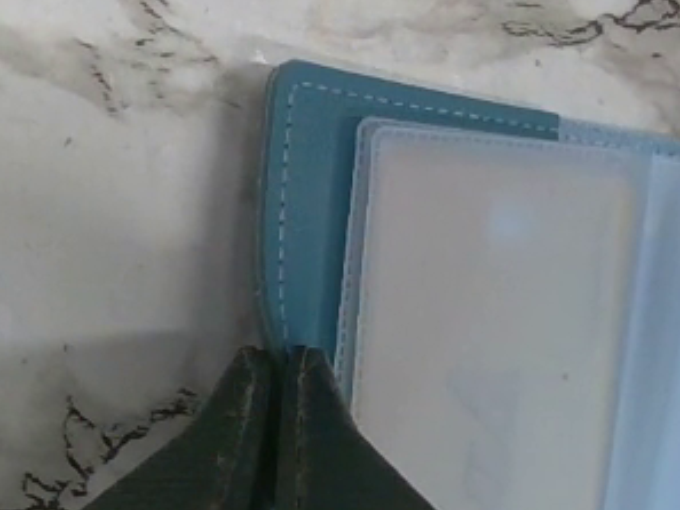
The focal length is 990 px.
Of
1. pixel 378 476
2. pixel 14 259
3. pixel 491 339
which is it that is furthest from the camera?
pixel 491 339

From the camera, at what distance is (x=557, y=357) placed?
18.1 centimetres

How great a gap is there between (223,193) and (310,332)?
0.026m

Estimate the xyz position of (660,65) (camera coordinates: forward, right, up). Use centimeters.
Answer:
(18.9, 6.1, 3.6)

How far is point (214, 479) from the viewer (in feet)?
0.303

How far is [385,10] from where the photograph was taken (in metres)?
0.164

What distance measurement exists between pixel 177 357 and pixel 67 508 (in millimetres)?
29

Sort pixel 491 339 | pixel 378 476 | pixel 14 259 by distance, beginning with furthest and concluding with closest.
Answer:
1. pixel 491 339
2. pixel 14 259
3. pixel 378 476

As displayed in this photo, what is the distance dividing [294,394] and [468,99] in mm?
67

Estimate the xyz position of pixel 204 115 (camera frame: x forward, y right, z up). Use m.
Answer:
(0.155, -0.021, 0.022)

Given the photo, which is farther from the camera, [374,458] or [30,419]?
[30,419]

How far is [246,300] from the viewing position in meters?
0.162

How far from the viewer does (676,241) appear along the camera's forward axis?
0.616 ft

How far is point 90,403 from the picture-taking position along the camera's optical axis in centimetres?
15.4

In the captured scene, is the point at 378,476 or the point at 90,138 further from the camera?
the point at 90,138

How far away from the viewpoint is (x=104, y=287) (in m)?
0.152

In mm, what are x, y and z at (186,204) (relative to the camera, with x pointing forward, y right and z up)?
(156, -24, 8)

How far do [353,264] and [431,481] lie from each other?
0.144ft

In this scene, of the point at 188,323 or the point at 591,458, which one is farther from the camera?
the point at 591,458

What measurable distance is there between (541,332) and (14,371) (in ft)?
0.296

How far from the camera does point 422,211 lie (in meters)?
0.162

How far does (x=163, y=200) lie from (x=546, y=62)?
0.074 m

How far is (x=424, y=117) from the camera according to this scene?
0.525 feet
